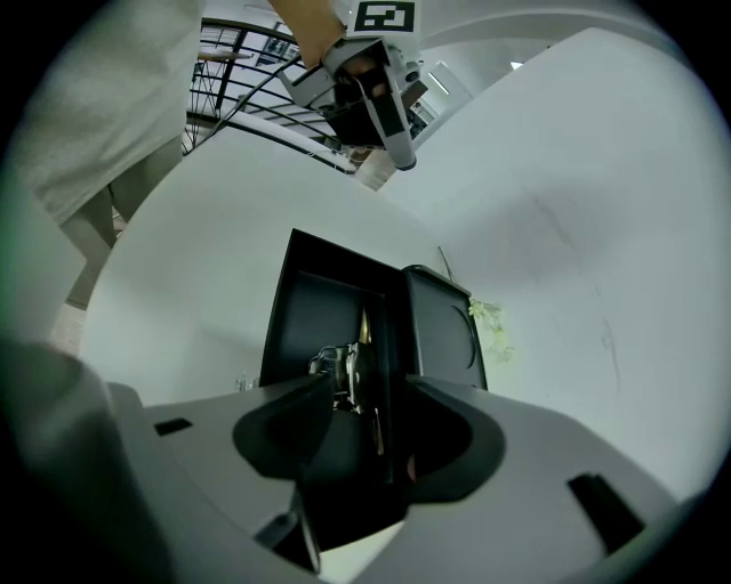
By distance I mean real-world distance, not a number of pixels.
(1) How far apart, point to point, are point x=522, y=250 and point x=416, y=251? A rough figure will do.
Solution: 26 centimetres
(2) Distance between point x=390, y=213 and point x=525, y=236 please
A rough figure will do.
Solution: 34 centimetres
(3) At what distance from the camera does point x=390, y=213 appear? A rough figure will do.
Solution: 38 centimetres
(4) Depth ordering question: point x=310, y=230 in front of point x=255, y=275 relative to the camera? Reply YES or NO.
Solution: NO
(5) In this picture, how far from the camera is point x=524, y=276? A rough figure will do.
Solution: 31 centimetres
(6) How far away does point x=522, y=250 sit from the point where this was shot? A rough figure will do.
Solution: 32 centimetres
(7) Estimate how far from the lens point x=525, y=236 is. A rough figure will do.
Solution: 32 centimetres
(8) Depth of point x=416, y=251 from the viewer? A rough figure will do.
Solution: 38 centimetres
